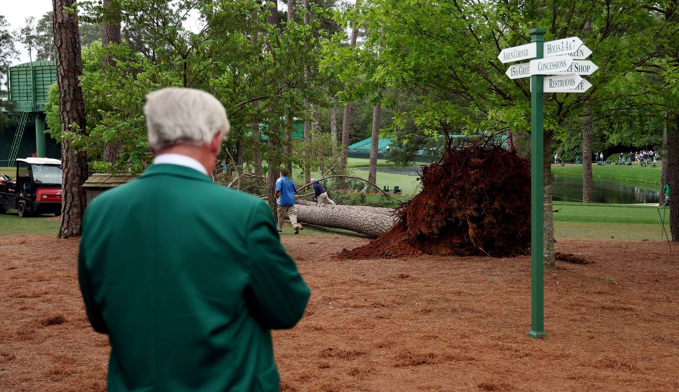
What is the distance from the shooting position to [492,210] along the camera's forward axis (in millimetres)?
11547

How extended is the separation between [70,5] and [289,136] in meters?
5.80

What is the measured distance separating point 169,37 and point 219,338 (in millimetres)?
10038

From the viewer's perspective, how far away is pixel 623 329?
6.69m

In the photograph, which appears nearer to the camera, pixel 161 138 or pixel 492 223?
pixel 161 138

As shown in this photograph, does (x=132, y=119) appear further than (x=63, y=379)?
Yes

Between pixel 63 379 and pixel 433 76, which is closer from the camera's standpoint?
pixel 63 379

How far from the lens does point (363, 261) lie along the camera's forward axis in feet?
37.6

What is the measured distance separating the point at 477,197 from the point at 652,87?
351 centimetres

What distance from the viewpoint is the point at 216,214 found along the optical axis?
191cm

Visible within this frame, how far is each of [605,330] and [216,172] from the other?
19.0m

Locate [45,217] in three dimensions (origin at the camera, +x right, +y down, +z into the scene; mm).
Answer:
(-10322, 745, 21875)

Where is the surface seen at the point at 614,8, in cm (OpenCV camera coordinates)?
(394, -268, 893)

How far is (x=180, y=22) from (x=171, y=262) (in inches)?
401

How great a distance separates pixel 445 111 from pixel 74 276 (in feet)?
21.4

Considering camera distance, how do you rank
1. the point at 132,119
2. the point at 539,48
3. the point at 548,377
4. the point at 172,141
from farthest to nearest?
the point at 132,119 > the point at 539,48 > the point at 548,377 > the point at 172,141

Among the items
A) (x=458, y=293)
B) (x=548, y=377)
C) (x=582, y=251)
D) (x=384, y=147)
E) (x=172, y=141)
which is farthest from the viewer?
(x=384, y=147)

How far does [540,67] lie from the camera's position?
6047 millimetres

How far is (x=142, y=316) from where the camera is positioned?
1.93 meters

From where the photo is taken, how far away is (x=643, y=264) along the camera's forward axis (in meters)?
11.4

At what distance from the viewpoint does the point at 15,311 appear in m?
7.67

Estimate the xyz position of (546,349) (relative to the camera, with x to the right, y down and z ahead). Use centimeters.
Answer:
(194, 145, 586)

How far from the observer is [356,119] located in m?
64.9
